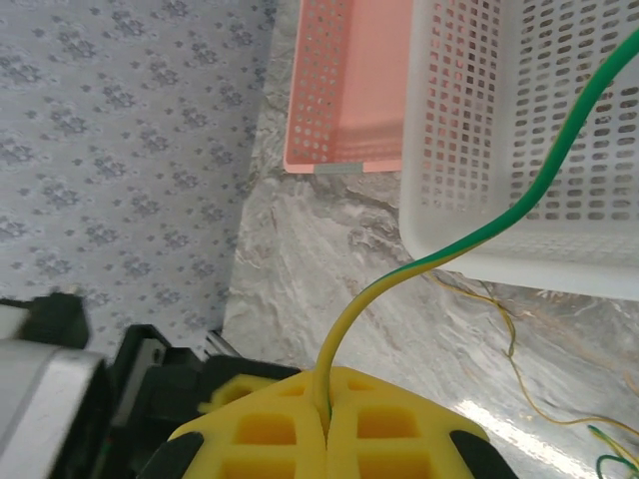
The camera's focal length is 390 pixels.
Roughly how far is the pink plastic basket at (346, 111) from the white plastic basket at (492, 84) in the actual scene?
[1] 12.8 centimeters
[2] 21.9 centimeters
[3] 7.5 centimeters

[2]

